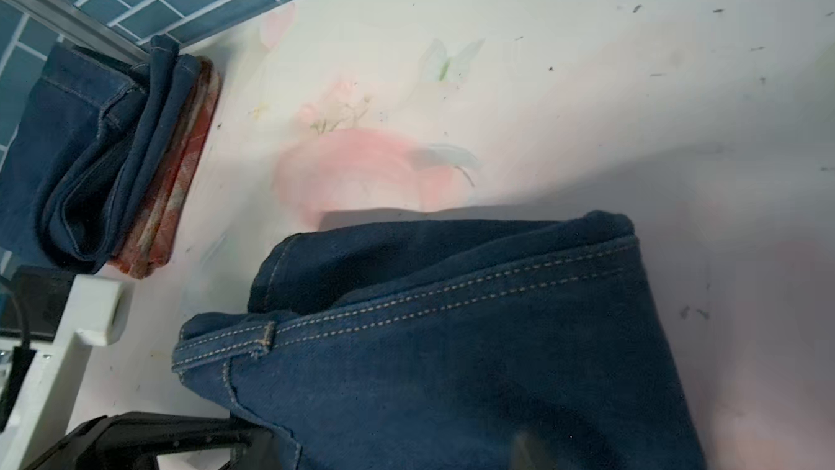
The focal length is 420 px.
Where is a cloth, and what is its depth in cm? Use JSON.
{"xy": [417, 339], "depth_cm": 16.2}
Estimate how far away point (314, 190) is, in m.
0.31
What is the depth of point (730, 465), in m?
0.14
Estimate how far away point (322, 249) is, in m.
0.23
